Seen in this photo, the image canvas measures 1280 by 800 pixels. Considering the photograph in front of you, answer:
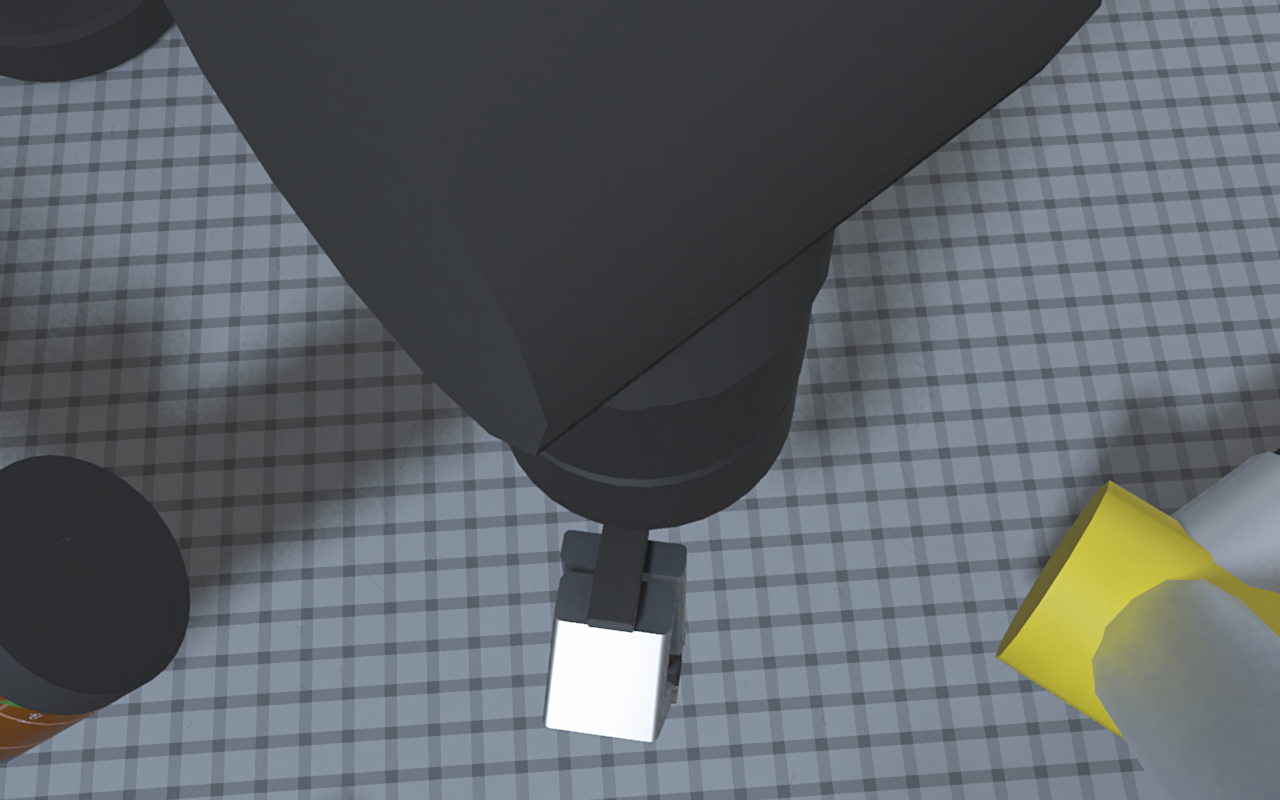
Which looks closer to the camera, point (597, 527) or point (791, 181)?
point (791, 181)

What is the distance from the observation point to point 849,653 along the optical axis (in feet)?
1.950

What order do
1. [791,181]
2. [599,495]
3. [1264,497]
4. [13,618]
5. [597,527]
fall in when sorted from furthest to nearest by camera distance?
[597,527] → [1264,497] → [13,618] → [599,495] → [791,181]

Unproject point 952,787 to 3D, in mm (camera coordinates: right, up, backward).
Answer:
(123, -152, -574)

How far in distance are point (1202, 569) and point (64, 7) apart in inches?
21.45

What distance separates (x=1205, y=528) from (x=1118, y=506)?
31 millimetres

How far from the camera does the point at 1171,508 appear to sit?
0.620 metres

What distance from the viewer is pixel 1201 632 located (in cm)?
43.6

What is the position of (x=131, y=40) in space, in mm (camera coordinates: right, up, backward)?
(-241, 170, -692)

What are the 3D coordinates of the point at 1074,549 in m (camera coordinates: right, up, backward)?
(0.143, -0.049, -0.482)

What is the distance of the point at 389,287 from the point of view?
222mm

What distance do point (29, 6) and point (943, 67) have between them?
59.1 cm

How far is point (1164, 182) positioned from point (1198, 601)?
287mm

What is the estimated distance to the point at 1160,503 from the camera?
2.035 ft

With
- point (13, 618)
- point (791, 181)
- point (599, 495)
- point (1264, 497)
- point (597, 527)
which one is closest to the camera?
point (791, 181)

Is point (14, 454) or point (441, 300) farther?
point (14, 454)

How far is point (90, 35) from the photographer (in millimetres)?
674

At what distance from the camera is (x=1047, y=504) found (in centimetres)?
62.0

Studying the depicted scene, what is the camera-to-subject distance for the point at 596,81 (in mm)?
168

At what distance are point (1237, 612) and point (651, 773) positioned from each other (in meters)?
0.234

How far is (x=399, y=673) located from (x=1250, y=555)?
323 millimetres

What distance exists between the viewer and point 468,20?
163mm

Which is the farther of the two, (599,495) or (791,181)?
(599,495)
